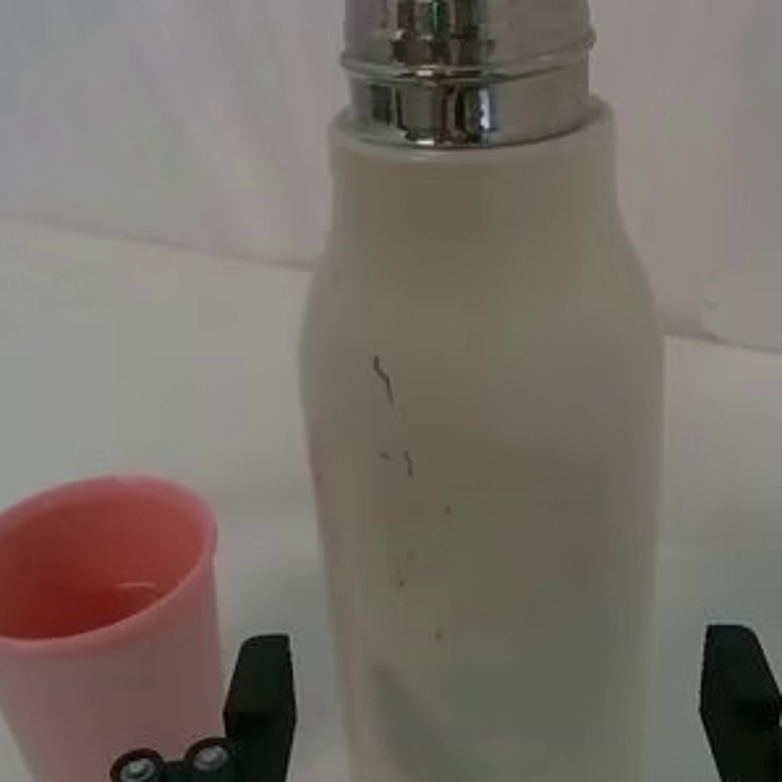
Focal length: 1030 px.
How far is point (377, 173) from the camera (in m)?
0.163
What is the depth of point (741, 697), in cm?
15.3
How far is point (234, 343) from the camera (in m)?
0.561
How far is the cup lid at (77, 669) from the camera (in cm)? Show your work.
Real size ~ 5.7 cm
Edges: (1, 708), (216, 599)
Size in the image = sqrt((216 - 1)**2 + (708 - 599)**2) = 241 px
Depth = focal length * real size / size in the image = 1030 * 5.7 / 241 = 24.4 cm
